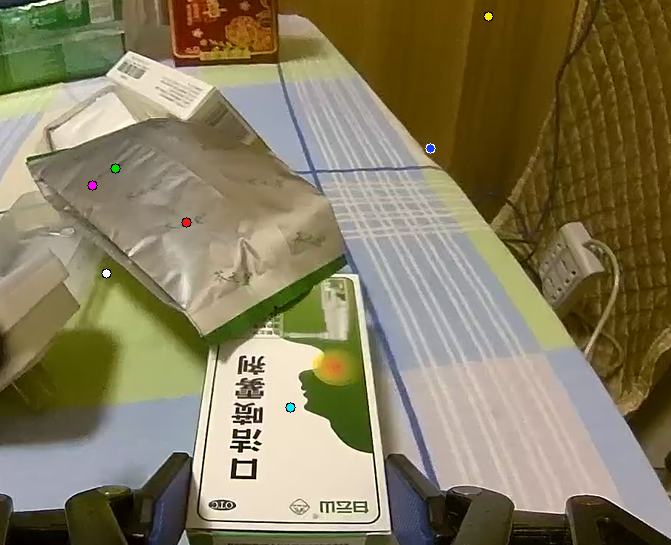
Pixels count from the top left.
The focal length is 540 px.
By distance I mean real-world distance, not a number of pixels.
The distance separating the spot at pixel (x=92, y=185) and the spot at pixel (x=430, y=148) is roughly 29.9 in.
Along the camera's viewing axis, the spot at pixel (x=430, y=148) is 36.1 in out.
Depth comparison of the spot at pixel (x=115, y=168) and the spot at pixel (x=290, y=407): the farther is the spot at pixel (x=115, y=168).
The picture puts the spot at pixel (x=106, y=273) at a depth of 10.6 in.
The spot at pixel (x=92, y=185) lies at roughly 9.0 in from the camera.
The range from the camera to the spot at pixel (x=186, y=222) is 8.0 in.
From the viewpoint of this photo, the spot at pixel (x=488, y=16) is 31.0 in away.
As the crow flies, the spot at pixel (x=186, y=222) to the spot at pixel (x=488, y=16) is 30.0 in.
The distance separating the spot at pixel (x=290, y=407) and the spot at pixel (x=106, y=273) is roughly 6.5 in.
